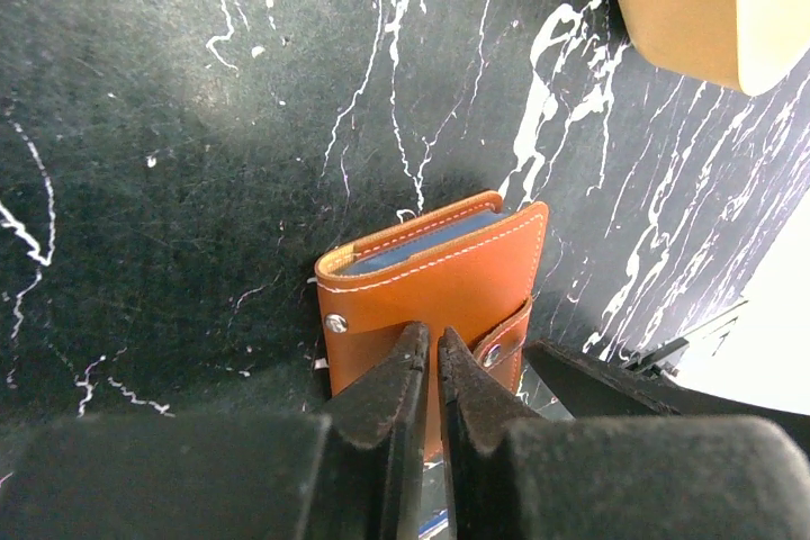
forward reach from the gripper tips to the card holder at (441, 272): 0.3 inches
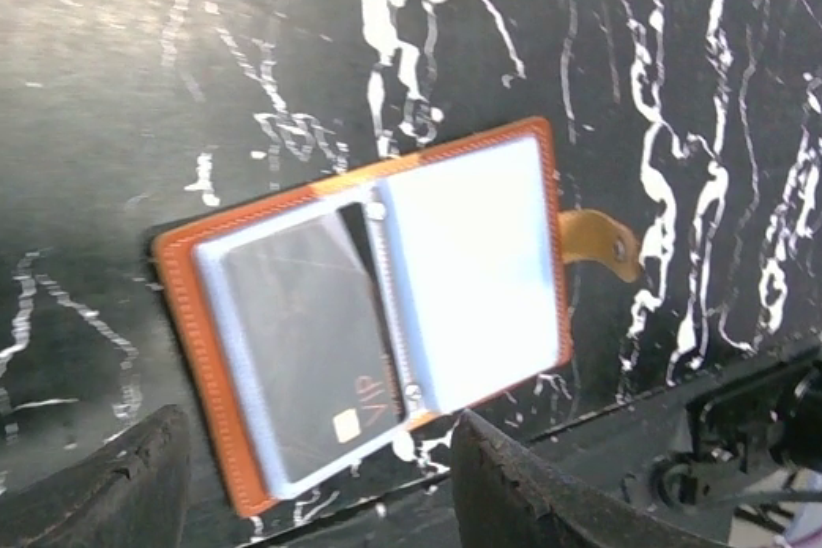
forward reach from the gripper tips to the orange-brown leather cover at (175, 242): 2.8 inches
